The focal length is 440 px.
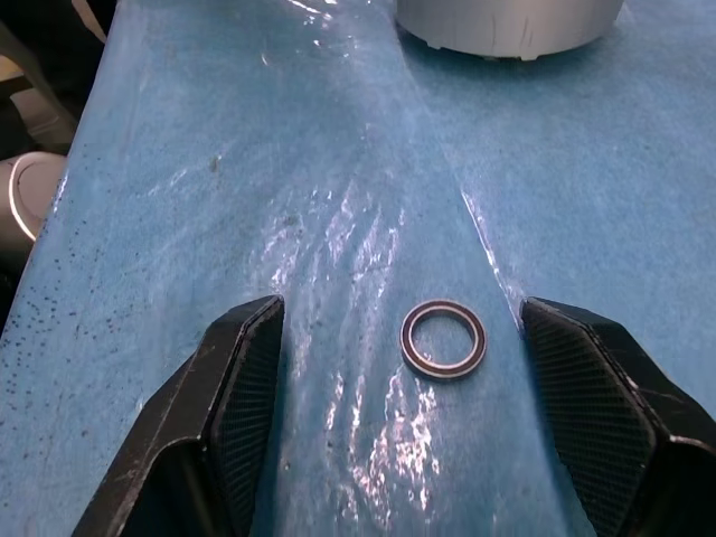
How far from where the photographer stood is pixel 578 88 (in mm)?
160

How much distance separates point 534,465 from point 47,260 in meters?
0.140

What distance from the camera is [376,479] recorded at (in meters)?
0.090

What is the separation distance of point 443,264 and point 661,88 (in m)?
0.113

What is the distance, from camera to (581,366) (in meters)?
0.077

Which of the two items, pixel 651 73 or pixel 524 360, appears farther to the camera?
pixel 651 73

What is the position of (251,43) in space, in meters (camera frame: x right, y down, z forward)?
(-0.047, -0.104, 0.199)

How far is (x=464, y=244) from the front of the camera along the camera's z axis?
0.123 m

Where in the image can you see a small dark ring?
(443,338)

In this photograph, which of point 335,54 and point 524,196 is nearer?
point 524,196

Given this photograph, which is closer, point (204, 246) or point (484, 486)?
point (484, 486)

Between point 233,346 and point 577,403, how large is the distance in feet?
0.202

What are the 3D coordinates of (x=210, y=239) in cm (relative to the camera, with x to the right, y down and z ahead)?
(-4.2, -0.9, 13.0)

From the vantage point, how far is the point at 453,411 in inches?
3.83

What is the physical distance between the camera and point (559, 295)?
112mm

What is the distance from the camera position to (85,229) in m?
0.136

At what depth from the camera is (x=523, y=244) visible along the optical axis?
0.400 feet

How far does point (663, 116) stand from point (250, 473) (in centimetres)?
16.7
